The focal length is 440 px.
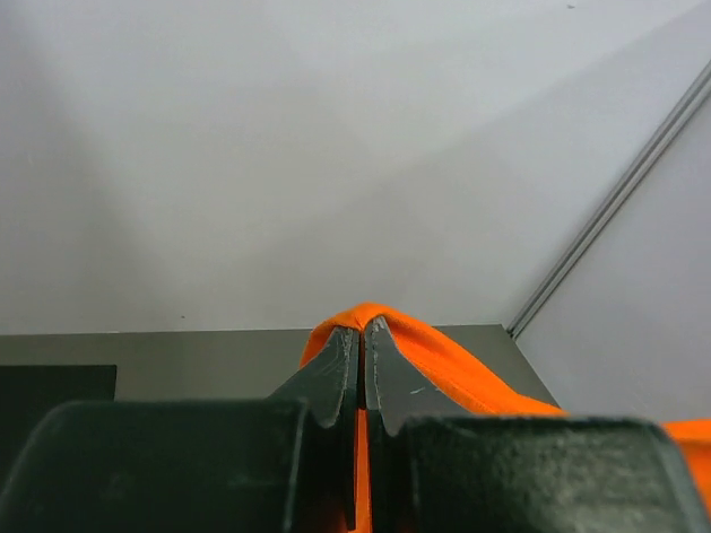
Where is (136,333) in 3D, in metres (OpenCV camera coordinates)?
(-0.403, 0.124, 0.810)

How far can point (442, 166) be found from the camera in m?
0.777

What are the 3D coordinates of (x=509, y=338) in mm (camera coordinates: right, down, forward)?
(409, 191, 1165)

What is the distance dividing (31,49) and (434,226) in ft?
2.170

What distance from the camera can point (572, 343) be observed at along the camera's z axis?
3.496 ft

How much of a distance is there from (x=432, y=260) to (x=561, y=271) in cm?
37.9

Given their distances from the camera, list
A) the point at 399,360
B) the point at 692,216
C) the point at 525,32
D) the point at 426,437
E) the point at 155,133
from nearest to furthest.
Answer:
the point at 426,437 < the point at 399,360 < the point at 155,133 < the point at 525,32 < the point at 692,216

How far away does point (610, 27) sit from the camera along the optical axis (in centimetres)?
69.1

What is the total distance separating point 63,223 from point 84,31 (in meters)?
0.271

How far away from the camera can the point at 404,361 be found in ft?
0.328

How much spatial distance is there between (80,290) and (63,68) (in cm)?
35.8

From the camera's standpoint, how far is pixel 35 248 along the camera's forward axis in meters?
0.646

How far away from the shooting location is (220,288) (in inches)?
31.76

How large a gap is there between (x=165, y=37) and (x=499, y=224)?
68.9cm

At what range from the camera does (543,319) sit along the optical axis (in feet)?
3.779

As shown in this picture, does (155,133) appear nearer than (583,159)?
Yes

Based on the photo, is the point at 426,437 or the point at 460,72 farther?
the point at 460,72

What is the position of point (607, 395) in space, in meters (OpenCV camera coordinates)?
(0.567, 0.291, 0.977)

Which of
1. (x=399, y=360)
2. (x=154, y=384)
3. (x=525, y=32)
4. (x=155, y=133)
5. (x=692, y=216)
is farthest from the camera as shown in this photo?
(x=692, y=216)

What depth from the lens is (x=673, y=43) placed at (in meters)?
0.748

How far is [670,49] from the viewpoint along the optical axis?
75.4 cm

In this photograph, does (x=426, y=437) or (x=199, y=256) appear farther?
(x=199, y=256)

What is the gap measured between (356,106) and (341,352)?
603mm
